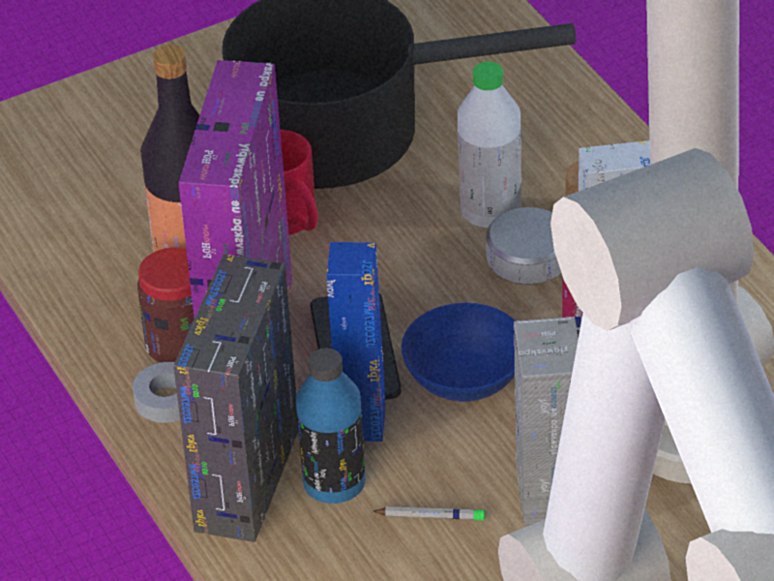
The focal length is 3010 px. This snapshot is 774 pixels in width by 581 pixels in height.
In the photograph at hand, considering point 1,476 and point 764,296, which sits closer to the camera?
point 764,296

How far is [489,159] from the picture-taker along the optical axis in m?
3.004

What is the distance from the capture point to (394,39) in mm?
3182

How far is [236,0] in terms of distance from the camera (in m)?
4.719

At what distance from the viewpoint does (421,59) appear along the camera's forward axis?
3103 millimetres

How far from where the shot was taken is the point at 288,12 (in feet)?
10.495

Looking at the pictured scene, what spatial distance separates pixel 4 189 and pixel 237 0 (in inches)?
63.93

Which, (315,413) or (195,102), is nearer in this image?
(315,413)

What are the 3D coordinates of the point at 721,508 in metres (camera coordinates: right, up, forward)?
(0.233, -0.152, 2.095)

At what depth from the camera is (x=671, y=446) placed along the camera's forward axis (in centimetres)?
278.3

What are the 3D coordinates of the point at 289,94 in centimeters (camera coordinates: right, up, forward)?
(-10.5, 21.1, 323.1)

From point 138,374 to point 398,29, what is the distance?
50.7cm

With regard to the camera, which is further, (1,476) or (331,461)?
(1,476)

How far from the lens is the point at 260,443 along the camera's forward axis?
2.729 metres

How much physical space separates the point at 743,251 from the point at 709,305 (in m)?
0.048

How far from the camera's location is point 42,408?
4073 millimetres

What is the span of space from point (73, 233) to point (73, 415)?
1.006m
